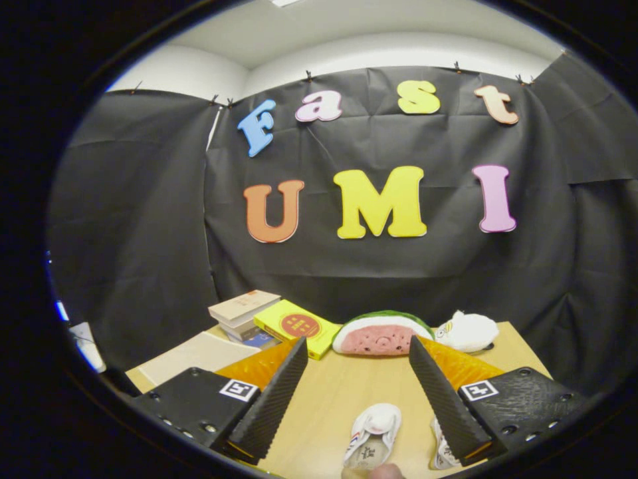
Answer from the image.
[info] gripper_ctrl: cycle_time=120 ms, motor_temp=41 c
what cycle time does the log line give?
the log line gives a cycle time of 120 ms.
Estimate the distance from the camera to the light wooden table at column 339, row 399. I need it in mm.
360
From where this photo was taken, how far away is the white plush toy at column 469, row 330 (mm)?
414
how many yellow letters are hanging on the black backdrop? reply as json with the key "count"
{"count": 2}
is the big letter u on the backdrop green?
no, the letter u is orange.
Depth-wise, which is further back, the yellow book at column 296, row 327 or point column 332, row 376?
yellow book at column 296, row 327
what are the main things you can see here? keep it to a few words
table, books, watermelon plush, white plush, shoes, wall letters, gripper
In this picture, how far from the camera is the watermelon-slice plush at column 381, row 332 (mm)?
511
